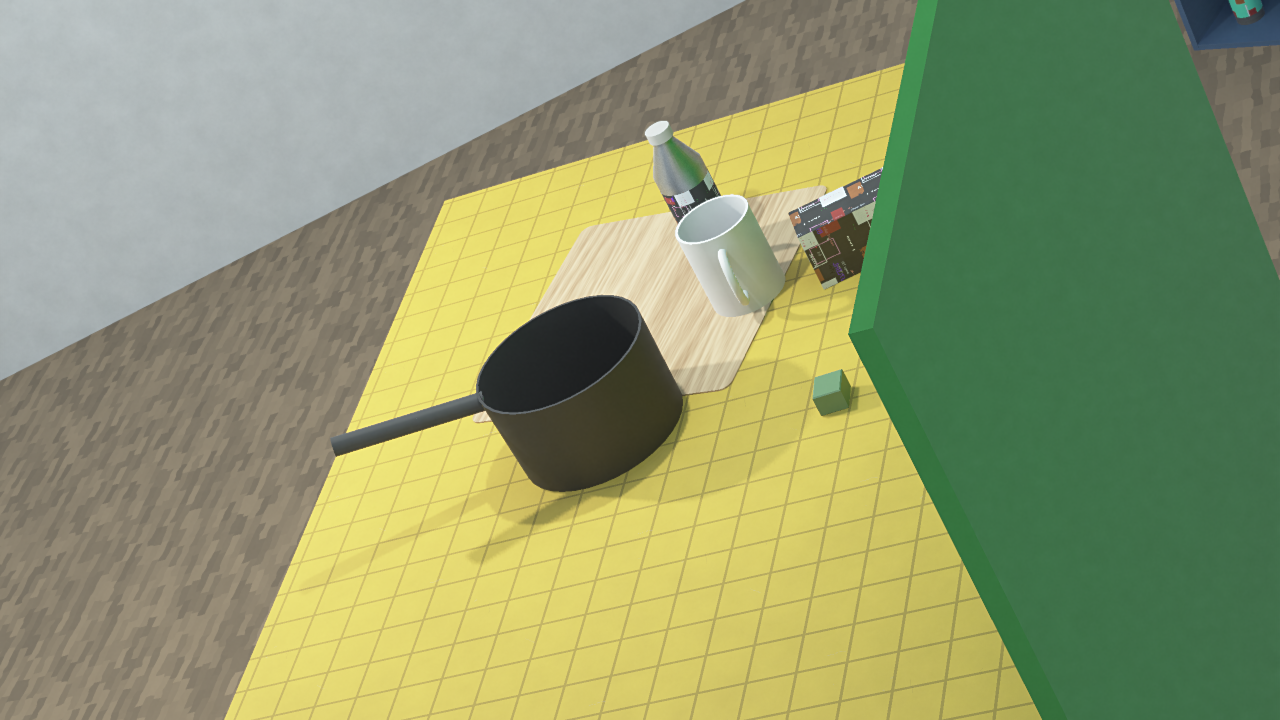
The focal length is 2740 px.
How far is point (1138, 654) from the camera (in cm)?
246.5
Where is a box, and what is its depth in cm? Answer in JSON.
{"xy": [838, 229], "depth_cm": 303.0}
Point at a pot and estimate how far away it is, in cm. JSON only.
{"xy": [552, 373], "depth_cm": 308.9}
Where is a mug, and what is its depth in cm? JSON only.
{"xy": [730, 255], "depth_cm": 305.3}
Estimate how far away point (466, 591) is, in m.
2.90
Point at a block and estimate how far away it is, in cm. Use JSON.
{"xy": [831, 392], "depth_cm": 285.1}
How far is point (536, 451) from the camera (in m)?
2.94
